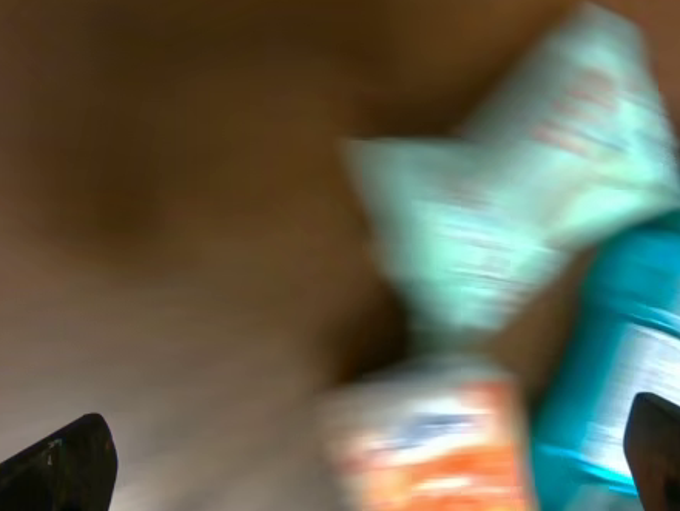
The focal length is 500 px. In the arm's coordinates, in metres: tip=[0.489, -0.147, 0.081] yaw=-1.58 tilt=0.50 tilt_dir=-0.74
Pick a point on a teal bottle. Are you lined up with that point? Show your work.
Teal bottle: at (656, 363)
Spot straight below the gripper: (276, 356)
Error right in the image ~ 0.144 m
Error up in the image ~ -0.008 m
Image right, in the arm's axes = (cos(yaw), sin(yaw)) = (cos(-1.58), sin(-1.58)) = (-0.009, -1.000)
Image up, in the arm's axes = (-sin(yaw), cos(yaw)) = (1.000, -0.009)
Move = error right * image right + error up * image up = 0.144 * (-0.009, -1.000) + (-0.008) * (1.000, -0.009) = (-0.009, -0.144) m
New position = tip + move = (0.489, -0.147) + (-0.009, -0.144) = (0.480, -0.291) m
Length of the move = sqrt((-0.009)**2 + (-0.144)**2) = 0.144 m
Lined up (within 0.02 m)? 0.144 >= 0.02, so no
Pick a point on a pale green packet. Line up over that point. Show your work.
Pale green packet: at (517, 193)
Spot straight below the gripper: (276, 356)
Error right in the image ~ 0.080 m
Error up in the image ~ 0.057 m
Image right, in the arm's axes = (cos(yaw), sin(yaw)) = (cos(-1.58), sin(-1.58)) = (-0.009, -1.000)
Image up, in the arm's axes = (-sin(yaw), cos(yaw)) = (1.000, -0.009)
Move = error right * image right + error up * image up = 0.080 * (-0.009, -1.000) + 0.057 * (1.000, -0.009) = (0.056, -0.081) m
New position = tip + move = (0.489, -0.147) + (0.056, -0.081) = (0.545, -0.228) m
Length of the move = sqrt(0.056**2 + (-0.081)**2) = 0.098 m
Lined up before the move (within 0.02 m)? 0.098 >= 0.02, so no
